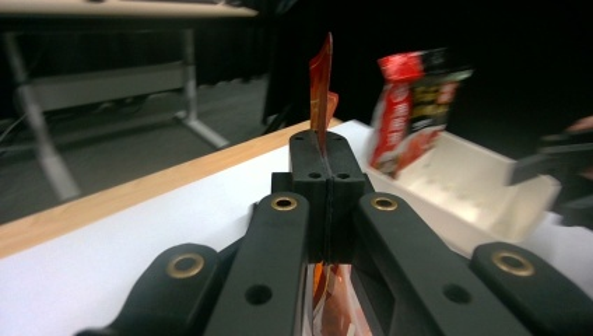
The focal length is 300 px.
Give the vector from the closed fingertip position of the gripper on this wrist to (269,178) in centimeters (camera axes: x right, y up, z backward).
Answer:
(-4.7, -2.0, -37.0)

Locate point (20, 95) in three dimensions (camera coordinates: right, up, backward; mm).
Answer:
(-1149, 302, -1255)

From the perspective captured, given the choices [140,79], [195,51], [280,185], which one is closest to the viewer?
[280,185]

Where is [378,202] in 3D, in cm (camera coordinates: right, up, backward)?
(2.1, -0.9, -8.0)

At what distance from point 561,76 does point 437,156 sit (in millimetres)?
626

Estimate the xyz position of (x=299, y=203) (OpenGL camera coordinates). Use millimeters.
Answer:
(1, -9, -77)

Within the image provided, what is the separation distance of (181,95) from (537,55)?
2110 mm

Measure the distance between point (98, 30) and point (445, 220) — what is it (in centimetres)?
104.5

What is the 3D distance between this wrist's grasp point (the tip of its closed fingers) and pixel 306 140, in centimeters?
1.0

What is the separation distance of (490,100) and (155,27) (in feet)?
3.69

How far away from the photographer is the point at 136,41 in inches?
71.78

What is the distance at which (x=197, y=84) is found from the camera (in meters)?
2.39

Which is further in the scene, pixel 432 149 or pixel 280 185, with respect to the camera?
pixel 432 149

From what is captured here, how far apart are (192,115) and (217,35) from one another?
80.8cm

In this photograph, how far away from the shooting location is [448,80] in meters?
0.43

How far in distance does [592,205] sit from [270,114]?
153.3 cm

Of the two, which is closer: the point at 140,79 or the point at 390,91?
the point at 390,91

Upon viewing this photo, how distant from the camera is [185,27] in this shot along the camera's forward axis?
1102 millimetres

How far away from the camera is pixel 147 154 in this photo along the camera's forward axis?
160.1cm

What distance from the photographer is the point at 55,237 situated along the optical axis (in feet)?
1.11

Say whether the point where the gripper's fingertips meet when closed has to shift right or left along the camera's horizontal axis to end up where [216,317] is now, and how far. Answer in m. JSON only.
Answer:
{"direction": "left", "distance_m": 0.017}

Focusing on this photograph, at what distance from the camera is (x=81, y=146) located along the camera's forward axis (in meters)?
1.57

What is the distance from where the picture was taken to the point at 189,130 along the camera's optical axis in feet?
6.14

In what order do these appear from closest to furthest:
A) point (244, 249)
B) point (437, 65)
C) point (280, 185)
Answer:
point (244, 249), point (280, 185), point (437, 65)

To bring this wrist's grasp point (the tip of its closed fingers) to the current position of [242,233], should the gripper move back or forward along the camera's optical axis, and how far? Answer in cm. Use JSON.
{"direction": "forward", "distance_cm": 26.9}

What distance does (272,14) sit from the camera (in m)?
1.38

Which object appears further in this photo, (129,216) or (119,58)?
(119,58)
